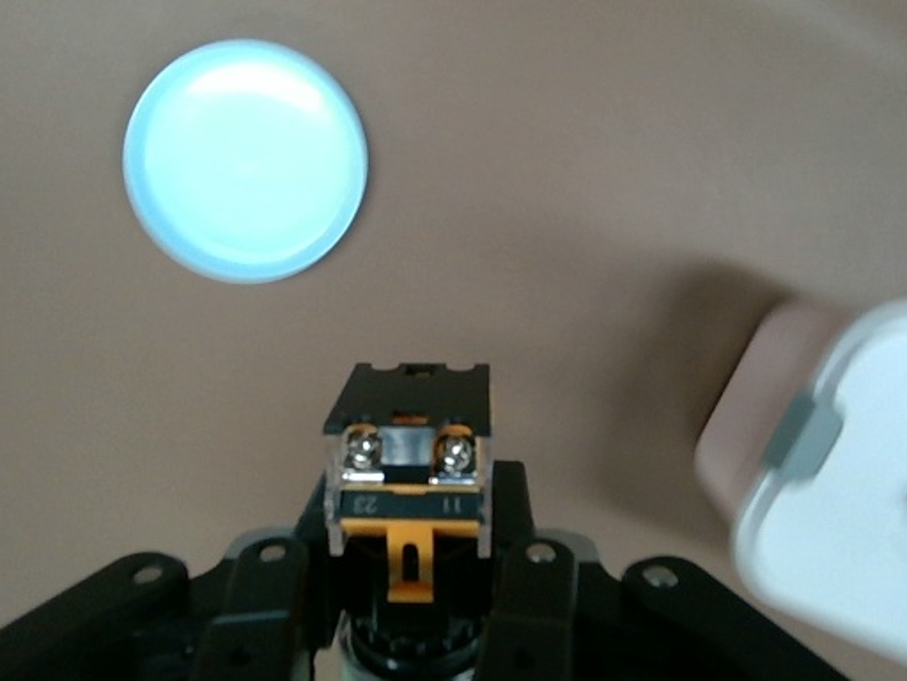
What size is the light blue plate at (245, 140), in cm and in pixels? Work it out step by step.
True size ≈ 18.8 cm
Edges: (158, 74), (331, 247)
Apparent size = √((331 − 158)² + (247 − 74)²) = 245 px
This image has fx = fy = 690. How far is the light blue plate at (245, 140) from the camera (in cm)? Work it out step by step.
Depth = focal length × true size ÷ apparent size = 690 × 18.8 ÷ 245 = 52.9 cm
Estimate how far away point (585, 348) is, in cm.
61.2
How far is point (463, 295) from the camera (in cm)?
59.3
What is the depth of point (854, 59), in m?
0.59
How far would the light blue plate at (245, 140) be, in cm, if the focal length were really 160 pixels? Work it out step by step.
Depth = focal length × true size ÷ apparent size = 160 × 18.8 ÷ 245 = 12.3 cm
